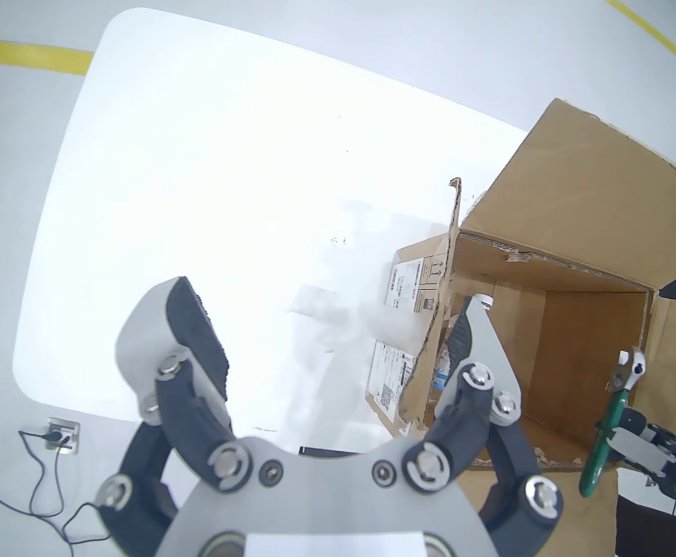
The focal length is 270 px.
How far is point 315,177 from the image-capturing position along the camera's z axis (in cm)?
40.0

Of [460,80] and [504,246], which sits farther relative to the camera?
[460,80]

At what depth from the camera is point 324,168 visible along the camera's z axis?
40.3 centimetres

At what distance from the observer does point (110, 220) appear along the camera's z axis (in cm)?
34.4

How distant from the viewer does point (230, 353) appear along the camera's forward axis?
37.2 centimetres

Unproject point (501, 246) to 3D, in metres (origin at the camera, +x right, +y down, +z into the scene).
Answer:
(0.170, -0.034, 0.278)

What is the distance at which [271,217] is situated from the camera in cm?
38.7

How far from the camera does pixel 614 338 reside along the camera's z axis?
347 mm

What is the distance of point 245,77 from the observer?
0.384 m

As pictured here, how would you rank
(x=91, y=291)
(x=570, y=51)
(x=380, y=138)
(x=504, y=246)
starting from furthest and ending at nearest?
(x=570, y=51)
(x=380, y=138)
(x=91, y=291)
(x=504, y=246)

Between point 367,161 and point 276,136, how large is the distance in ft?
0.465

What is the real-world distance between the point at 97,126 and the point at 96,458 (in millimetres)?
472

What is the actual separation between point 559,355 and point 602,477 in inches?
6.98

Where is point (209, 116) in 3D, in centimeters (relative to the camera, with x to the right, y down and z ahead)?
(-18.5, -23.4, 37.3)

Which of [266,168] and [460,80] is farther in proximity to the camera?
[460,80]

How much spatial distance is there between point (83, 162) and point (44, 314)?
0.216 metres

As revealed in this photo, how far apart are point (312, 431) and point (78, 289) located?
1.276 feet

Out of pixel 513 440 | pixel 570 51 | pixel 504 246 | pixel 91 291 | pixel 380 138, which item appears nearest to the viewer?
pixel 513 440

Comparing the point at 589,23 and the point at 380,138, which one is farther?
the point at 589,23

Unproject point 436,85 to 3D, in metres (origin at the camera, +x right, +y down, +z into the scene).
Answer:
(0.165, -0.324, 0.444)

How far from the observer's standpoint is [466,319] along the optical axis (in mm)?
105

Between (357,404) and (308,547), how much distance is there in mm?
394

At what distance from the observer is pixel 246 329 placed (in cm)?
37.7
